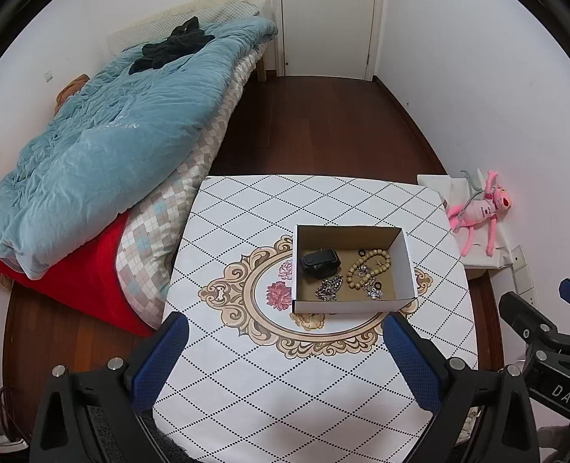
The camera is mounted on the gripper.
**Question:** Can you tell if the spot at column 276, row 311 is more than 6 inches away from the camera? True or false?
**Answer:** true

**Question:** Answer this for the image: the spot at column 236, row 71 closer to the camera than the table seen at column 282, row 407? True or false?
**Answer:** false

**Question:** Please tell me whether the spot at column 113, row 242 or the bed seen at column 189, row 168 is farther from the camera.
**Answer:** bed seen at column 189, row 168

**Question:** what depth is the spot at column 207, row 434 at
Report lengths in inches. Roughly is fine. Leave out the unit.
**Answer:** 9

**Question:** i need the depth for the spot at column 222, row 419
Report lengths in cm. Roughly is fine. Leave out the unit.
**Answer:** 26

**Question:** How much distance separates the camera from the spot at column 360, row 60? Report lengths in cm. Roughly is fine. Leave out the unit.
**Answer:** 171

